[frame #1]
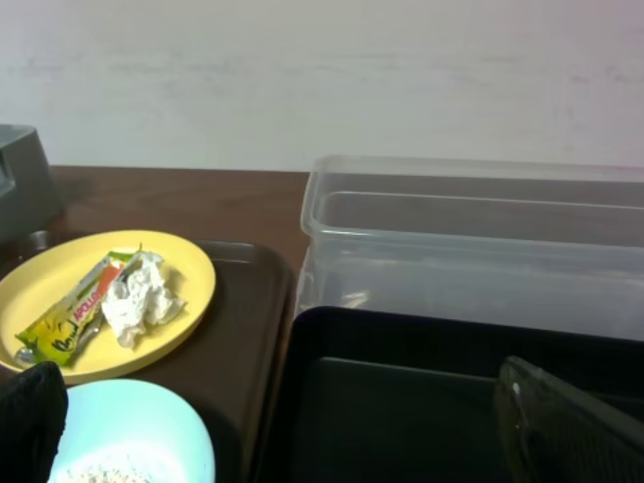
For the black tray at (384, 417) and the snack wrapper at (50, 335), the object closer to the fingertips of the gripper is the black tray.
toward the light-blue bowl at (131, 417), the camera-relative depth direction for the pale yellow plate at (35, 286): closer
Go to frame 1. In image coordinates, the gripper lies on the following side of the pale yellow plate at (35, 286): right.
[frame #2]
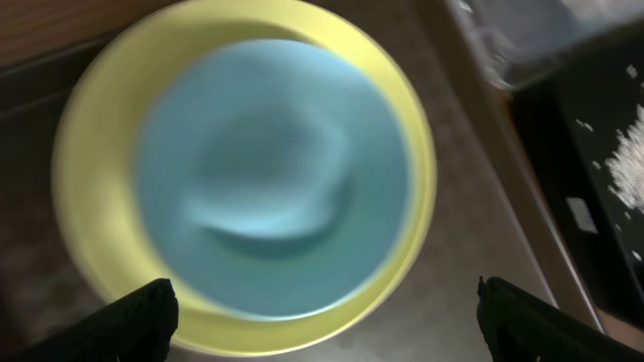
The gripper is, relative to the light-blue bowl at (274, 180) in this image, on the right.
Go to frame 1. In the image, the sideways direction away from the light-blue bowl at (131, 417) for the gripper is right.
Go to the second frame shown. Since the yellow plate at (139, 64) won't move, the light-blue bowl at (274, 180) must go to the left in the image to meet it.
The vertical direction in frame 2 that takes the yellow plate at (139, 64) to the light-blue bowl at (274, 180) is down.
